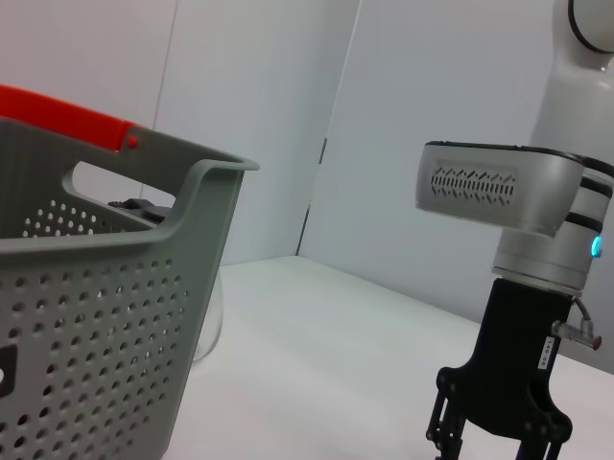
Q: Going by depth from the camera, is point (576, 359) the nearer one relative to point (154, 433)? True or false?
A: false
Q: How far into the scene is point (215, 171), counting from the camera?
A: 29.5 cm
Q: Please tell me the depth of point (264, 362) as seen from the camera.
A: 55.0 cm
